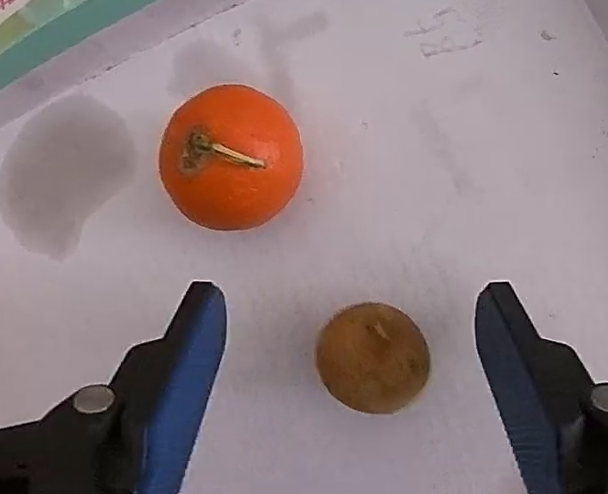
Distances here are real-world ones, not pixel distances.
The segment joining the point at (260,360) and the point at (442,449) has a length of 5 centimeters.
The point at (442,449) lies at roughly 13 centimeters from the camera.
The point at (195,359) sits 10 centimeters from the camera.
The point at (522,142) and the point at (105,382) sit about 14 centimeters from each other.
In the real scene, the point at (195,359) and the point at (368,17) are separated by 11 centimeters, point to point.
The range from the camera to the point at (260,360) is 15 centimeters.
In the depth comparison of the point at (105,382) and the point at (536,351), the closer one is the point at (536,351).
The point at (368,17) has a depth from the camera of 15 centimeters.
